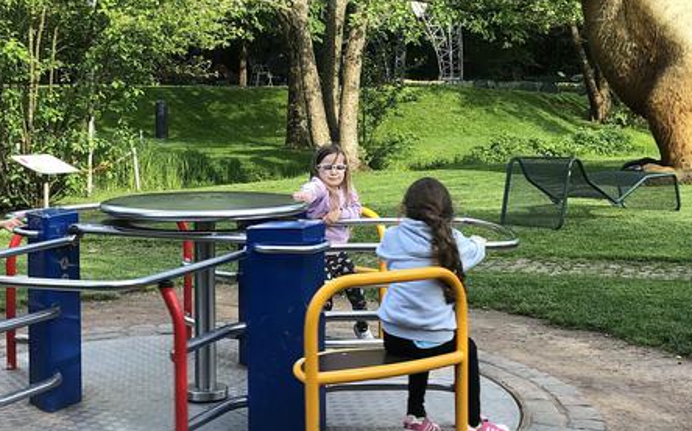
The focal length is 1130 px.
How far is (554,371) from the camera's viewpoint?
21.8ft

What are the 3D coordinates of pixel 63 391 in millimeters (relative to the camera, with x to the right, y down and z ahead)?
(-1440, 897, 5681)

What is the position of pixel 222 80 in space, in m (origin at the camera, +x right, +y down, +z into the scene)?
(-4.89, -5.34, 44.20)

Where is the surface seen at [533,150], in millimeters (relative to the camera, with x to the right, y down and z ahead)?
(3771, -1320, 22940)

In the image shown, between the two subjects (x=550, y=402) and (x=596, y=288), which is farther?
(x=596, y=288)

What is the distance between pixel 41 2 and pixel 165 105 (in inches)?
586

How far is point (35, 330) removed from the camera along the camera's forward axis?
218 inches

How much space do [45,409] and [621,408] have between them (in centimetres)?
295

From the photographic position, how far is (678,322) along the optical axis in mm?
7688

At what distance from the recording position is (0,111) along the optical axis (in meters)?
13.6

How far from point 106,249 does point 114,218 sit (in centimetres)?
541

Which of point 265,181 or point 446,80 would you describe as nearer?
point 265,181

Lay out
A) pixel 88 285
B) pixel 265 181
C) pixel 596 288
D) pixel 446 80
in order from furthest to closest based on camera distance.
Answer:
pixel 446 80, pixel 265 181, pixel 596 288, pixel 88 285

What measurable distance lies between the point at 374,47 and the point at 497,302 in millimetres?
17090

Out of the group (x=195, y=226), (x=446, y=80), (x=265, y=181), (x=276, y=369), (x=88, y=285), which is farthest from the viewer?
(x=446, y=80)

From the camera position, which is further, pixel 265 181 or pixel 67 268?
pixel 265 181

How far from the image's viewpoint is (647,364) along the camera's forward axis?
681 centimetres

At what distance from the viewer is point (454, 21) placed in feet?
76.9

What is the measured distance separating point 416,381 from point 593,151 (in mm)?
19357

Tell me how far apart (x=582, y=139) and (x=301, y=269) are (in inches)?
794

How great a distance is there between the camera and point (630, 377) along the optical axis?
6.53 m

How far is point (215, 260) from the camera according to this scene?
16.7 feet

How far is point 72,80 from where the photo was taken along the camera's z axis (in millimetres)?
14298
